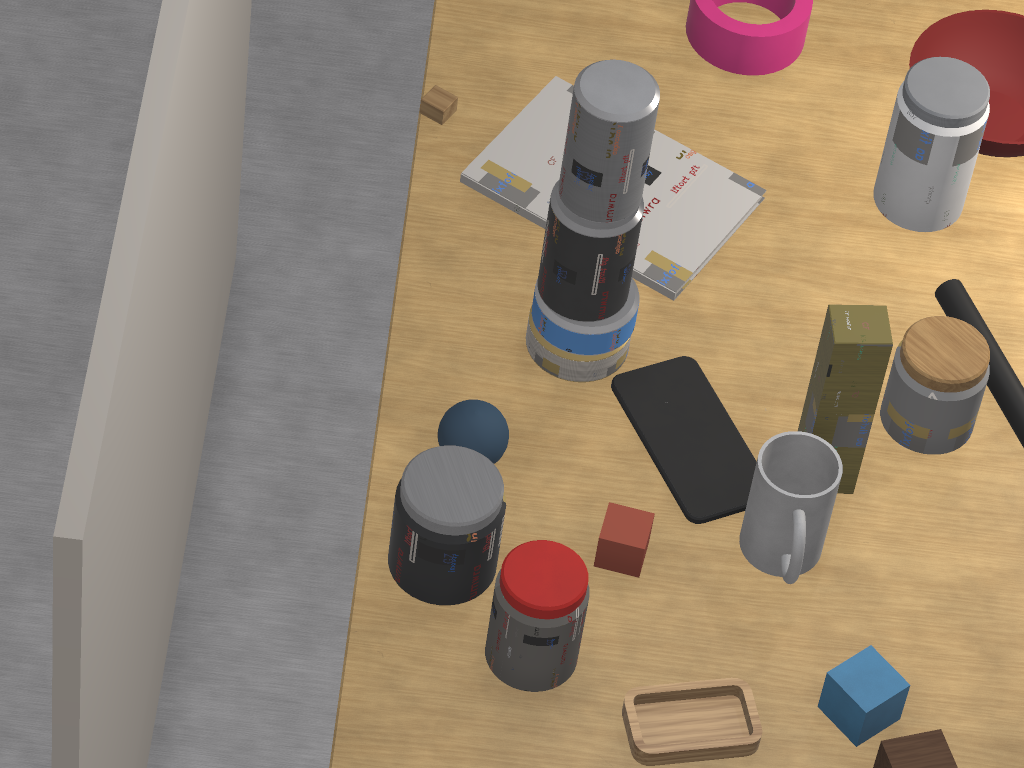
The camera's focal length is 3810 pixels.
Distance of the jar located at (932, 144) from the lens?
[A] 10.64 m [B] 5.80 m [C] 1.72 m [D] 3.16 m
Answer:
[D]
Distance of the tray located at (691, 721) from the lens?
[A] 2.89 m [B] 5.96 m
Answer:
[A]
Distance of the spot at pixel (526, 605) from the lens?
[A] 2.82 m [B] 1.62 m [C] 4.91 m [D] 0.93 m
Answer:
[A]
Distance of the spot at pixel (697, 480) from the lens?
[A] 7.34 m [B] 4.72 m [C] 11.41 m [D] 3.04 m
Answer:
[D]
Distance of the spot at pixel (538, 116) from the lens?
[A] 12.71 m [B] 6.45 m [C] 3.27 m [D] 25.04 m
Answer:
[C]
Distance of the spot at pixel (687, 709) from the lens?
[A] 2.90 m [B] 1.66 m [C] 0.96 m [D] 0.55 m
Answer:
[A]
